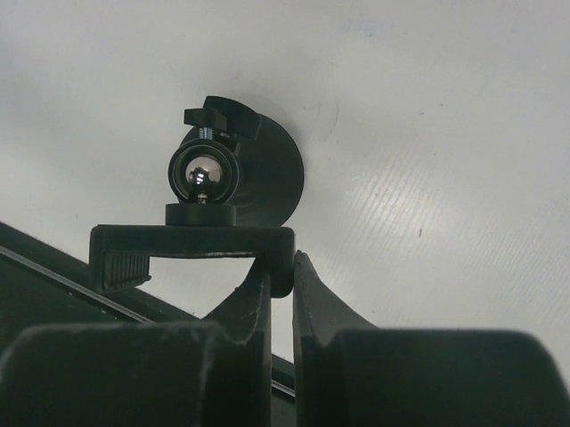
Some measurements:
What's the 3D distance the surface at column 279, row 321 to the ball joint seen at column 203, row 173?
About 0.236 m
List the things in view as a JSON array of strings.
["black mount with round base", "shiny metal ball joint", "black clamp-like bracket", "black knob", "whitish surface", "dark gripper fingers", "dark area with thin lighter strip"]
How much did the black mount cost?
Can't tell its price from a photo.
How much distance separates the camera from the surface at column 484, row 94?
About 0.281 m
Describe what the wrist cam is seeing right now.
A black mount with a round base, a shiny metal ball joint and a clamp-like bracket is on a whitish, lightly marked surface. Two dark gripper fingers come in from the bottom edge, with their tips close to the bracket. A dark area with a thin lighter strip runs across the lower left.
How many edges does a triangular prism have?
A triangular prism has 9 edges.
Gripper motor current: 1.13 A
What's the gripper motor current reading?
The gripper motor current reads 1.13 A.
